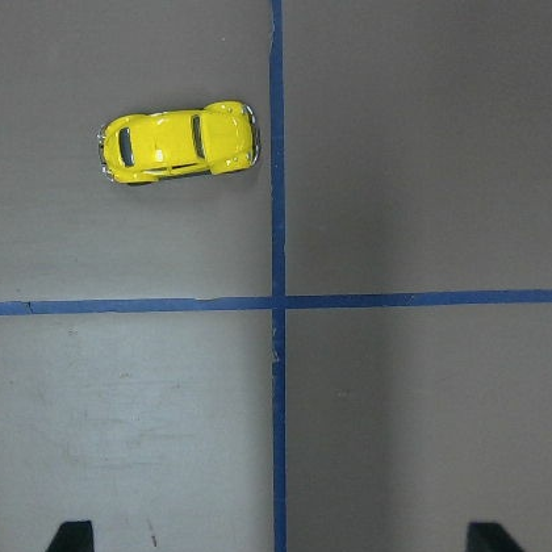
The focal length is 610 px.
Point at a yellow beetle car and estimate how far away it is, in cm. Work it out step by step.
Position in the image: (143, 147)
Edges: (99, 155), (258, 132)
Apparent size = √((258 − 99)² + (155 − 132)²) = 161 px
True size ≈ 11.4 cm
Depth = focal length × true size / apparent size = 610 × 11.4 / 161 = 43.2 cm
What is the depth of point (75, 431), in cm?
48.4
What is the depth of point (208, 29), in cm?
43.4
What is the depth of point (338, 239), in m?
0.46
